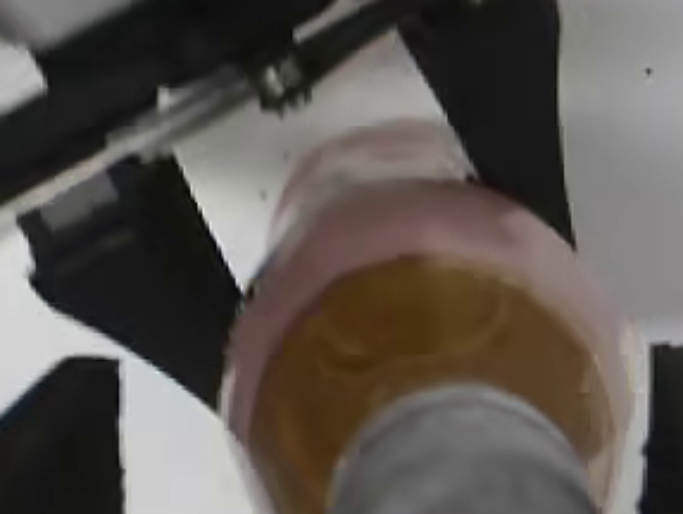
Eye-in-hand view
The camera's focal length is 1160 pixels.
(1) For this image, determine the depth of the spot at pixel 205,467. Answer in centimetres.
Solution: 34.0 cm
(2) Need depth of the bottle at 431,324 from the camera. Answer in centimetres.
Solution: 14.4 cm
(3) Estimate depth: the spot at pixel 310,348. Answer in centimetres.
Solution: 14.8 cm
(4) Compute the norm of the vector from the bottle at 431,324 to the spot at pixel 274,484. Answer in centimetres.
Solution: 2.9 cm
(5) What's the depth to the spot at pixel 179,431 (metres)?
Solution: 0.338 m
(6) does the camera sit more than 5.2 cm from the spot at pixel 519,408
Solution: Yep
